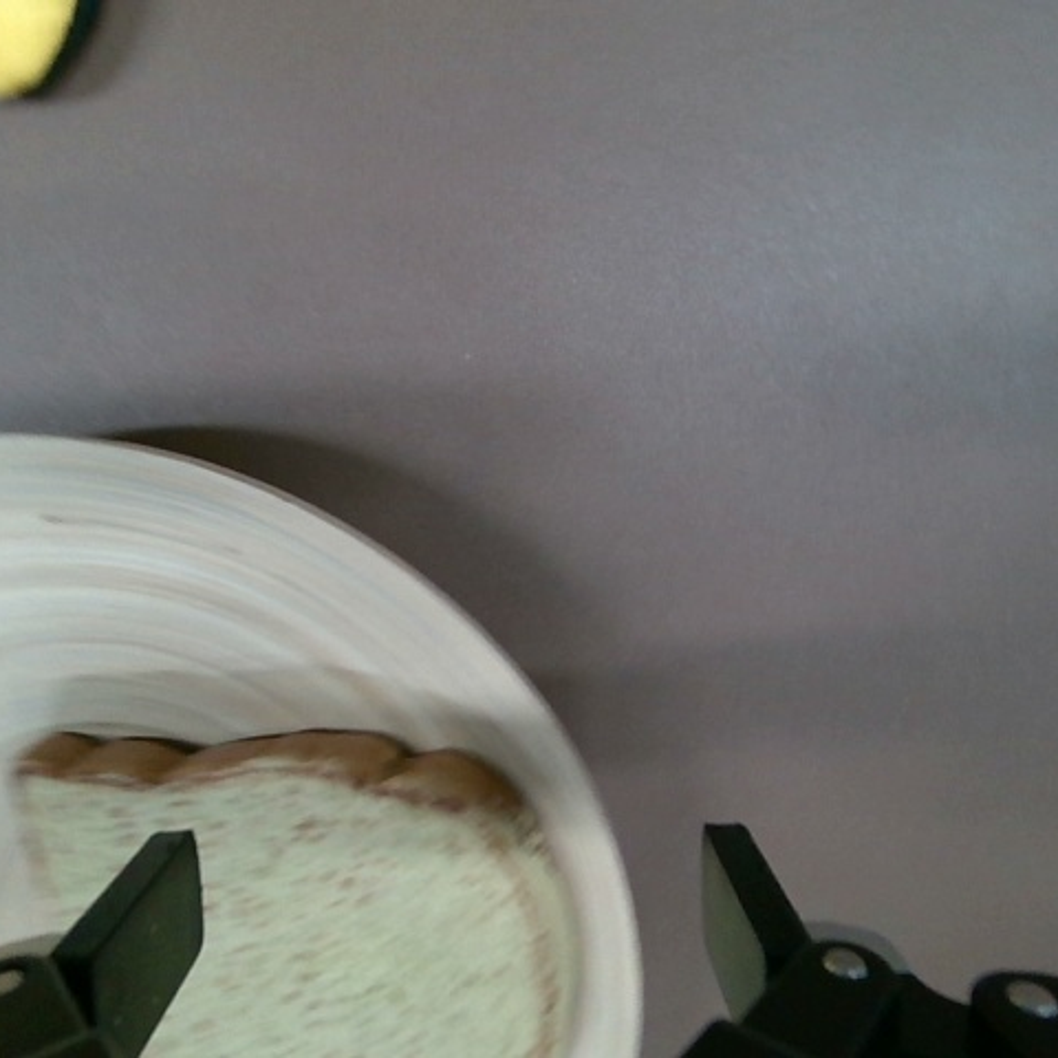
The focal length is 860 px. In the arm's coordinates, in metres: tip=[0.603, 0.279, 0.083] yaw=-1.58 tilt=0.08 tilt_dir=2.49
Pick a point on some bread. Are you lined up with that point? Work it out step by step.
Bread: at (386, 915)
Where the gripper would land: (471, 739)
Error right in the image: about -0.022 m
Error up in the image: about -0.045 m
Image right, in the arm's axes = (cos(yaw), sin(yaw)) = (cos(-1.58), sin(-1.58)) = (-0.009, -1.000)
Image up, in the arm's axes = (-sin(yaw), cos(yaw)) = (1.000, -0.009)
Move = error right * image right + error up * image up = -0.022 * (-0.009, -1.000) + (-0.045) * (1.000, -0.009) = (-0.045, 0.022) m
Target = tip + move = (0.603, 0.279) + (-0.045, 0.022) = (0.558, 0.301) m
Length of the move = sqrt((-0.045)^2 + 0.022^2) = 0.050 m
Lined up (within 0.02 m)? 0.050 >= 0.02, so no
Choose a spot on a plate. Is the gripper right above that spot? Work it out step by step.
Plate: at (1, 589)
Where the gripper would land: (471, 739)
Error right in the image: about -0.117 m
Error up in the image: about 0.037 m
Image right, in the arm's axes = (cos(yaw), sin(yaw)) = (cos(-1.58), sin(-1.58)) = (-0.009, -1.000)
Image up, in the arm's axes = (-sin(yaw), cos(yaw)) = (1.000, -0.009)
Move = error right * image right + error up * image up = -0.117 * (-0.009, -1.000) + 0.037 * (1.000, -0.009) = (0.038, 0.117) m
Target = tip + move = (0.603, 0.279) + (0.038, 0.117) = (0.641, 0.396) m
Length of the move = sqrt(0.038^2 + 0.117^2) = 0.123 m
Lined up (within 0.02 m)? 0.123 >= 0.02, so no
